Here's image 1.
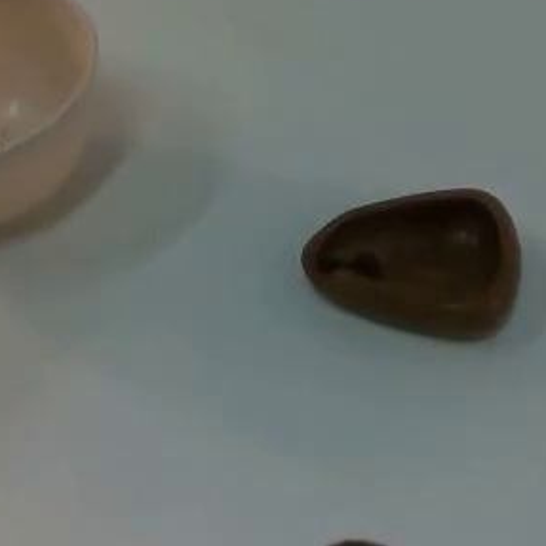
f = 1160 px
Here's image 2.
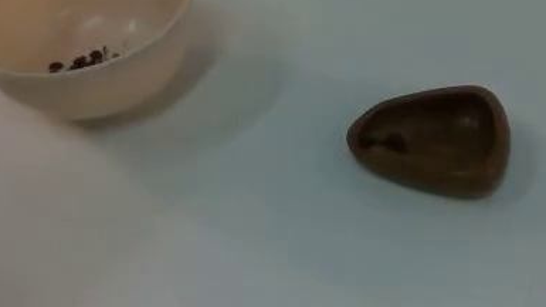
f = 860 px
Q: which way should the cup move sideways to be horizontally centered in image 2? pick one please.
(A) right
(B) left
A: B
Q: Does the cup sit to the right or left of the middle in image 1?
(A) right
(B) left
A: A
